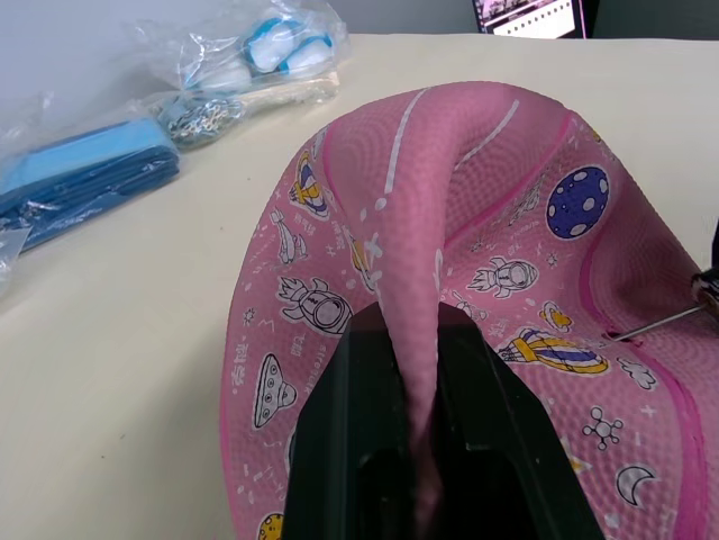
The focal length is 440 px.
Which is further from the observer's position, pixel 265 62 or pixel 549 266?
pixel 265 62

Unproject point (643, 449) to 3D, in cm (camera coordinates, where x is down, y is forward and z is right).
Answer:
(3.3, 8.2, 5.3)

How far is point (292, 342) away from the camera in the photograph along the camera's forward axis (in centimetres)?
11.4

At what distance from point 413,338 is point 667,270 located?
104 millimetres

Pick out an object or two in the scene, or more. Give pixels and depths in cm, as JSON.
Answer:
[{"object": "pink cloth", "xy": [426, 225], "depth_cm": 6.7}]

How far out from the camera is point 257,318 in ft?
0.40

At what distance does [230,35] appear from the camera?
56.7cm

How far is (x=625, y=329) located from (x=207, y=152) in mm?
451

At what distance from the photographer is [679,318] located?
0.12 m

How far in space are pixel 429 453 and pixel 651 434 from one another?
0.05m

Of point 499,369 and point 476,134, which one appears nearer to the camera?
point 499,369

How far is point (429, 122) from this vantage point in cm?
8.1

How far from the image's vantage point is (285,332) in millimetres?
116

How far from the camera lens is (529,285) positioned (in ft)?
0.41

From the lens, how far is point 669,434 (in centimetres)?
8.4

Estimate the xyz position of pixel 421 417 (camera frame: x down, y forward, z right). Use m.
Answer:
(0.020, 0.062, 0.008)

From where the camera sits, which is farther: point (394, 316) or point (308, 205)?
point (308, 205)

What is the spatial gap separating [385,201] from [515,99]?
0.06m
